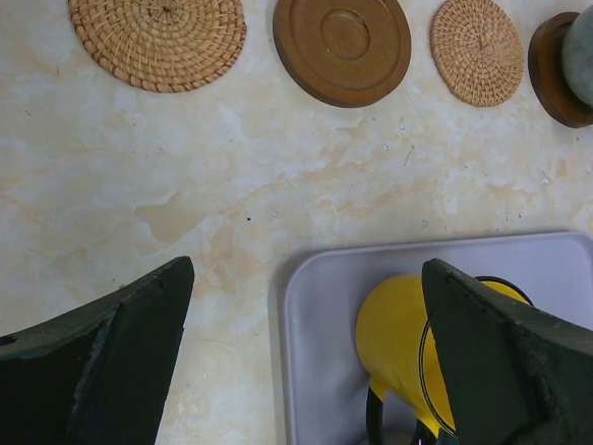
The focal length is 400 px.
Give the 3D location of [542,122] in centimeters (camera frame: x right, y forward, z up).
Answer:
(22.8, 35.9, 9.2)

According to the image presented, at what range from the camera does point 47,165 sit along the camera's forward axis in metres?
0.232

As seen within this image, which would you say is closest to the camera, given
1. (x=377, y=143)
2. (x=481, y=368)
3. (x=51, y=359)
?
(x=51, y=359)

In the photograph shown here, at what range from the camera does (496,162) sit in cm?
33.8

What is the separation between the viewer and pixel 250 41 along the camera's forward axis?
0.277 m

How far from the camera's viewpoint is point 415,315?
22.0 centimetres

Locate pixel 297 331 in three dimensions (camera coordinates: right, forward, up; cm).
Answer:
(0.1, 26.9, -7.3)

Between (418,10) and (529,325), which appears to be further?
(418,10)

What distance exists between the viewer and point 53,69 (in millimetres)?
237

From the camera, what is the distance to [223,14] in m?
0.268

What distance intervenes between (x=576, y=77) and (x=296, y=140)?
0.256 m

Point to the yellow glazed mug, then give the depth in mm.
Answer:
(397, 344), 227 mm

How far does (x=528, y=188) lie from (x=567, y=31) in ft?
0.512

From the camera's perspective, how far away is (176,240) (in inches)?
9.92

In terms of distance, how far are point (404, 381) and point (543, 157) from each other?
262 millimetres

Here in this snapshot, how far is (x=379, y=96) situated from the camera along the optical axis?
29.6 cm

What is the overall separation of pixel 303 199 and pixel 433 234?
0.112 metres

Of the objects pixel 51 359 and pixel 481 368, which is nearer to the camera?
pixel 51 359
